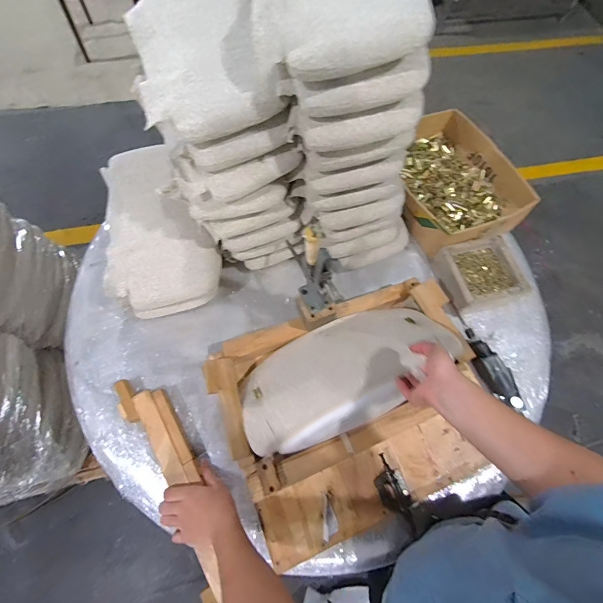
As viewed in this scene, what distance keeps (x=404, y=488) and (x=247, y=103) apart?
72.9 centimetres

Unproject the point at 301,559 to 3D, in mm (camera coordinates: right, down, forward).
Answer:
(0, 467, 608)

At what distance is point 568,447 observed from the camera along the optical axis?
37.9 centimetres

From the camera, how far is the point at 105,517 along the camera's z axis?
4.121 ft

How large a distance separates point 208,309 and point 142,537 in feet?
3.306

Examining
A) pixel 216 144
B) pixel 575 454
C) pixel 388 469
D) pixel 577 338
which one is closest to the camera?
pixel 575 454

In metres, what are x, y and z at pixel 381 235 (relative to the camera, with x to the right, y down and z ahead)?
(0.190, -0.155, 0.792)

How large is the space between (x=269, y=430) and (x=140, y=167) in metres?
0.709

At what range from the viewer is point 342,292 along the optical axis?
0.879m

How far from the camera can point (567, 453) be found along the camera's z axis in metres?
0.374

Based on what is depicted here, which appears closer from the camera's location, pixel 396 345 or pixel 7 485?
pixel 396 345

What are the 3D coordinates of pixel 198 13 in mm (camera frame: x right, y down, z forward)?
(-185, -518, 604)

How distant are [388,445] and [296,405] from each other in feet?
0.800

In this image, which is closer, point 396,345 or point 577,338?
point 396,345

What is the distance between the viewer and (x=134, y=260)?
0.728 m

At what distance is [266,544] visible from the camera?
61.7 cm

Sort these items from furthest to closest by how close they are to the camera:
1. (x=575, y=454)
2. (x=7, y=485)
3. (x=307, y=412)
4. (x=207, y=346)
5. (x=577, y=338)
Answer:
(x=577, y=338) > (x=7, y=485) > (x=207, y=346) > (x=307, y=412) > (x=575, y=454)

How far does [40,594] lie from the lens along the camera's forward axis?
124.3 cm

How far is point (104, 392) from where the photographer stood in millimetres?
726

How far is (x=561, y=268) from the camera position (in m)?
1.830

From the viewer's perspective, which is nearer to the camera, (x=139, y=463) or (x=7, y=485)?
(x=139, y=463)

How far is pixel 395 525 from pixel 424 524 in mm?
54

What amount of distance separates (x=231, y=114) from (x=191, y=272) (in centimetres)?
34.1
